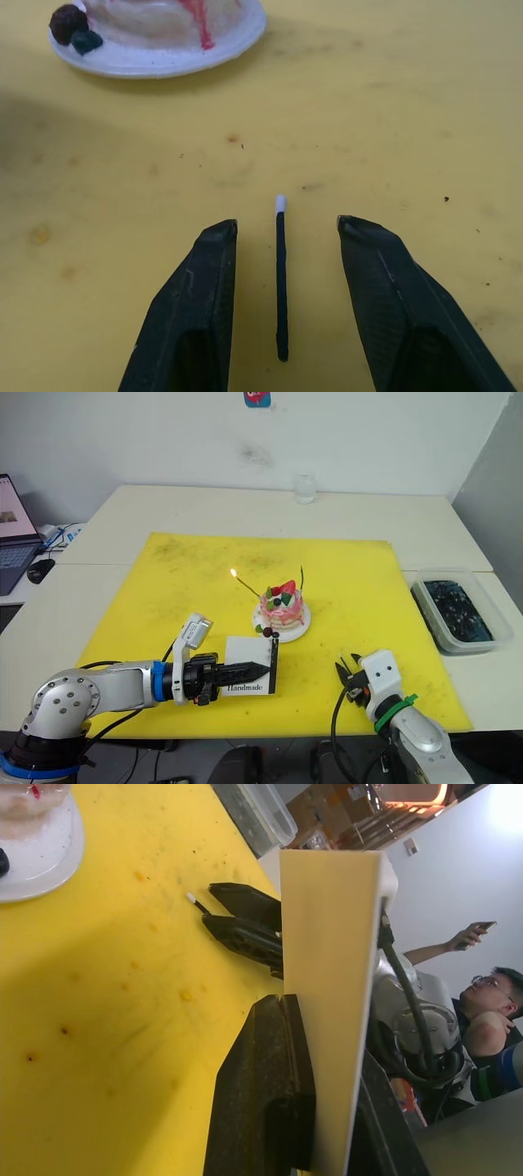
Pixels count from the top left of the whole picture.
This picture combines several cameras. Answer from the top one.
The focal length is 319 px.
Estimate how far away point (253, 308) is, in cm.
9.4
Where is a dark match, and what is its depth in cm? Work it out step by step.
Location: (279, 278)
Endpoints: (281, 194), (282, 361)
Span in the image = √((282 − 281)² + (361 − 194)²) = 167 px
Physical span ≈ 5.6 cm
Distance from the camera = focal length × physical span / span in the image = 319 × 5.6 / 167 = 10.7 cm
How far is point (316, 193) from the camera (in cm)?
12.1
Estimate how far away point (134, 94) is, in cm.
15.7
